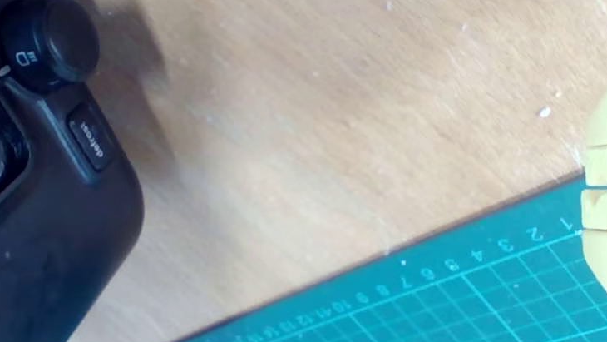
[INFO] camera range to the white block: White block not found.
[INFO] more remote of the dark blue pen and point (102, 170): Not in the image.
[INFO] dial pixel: (44, 42)
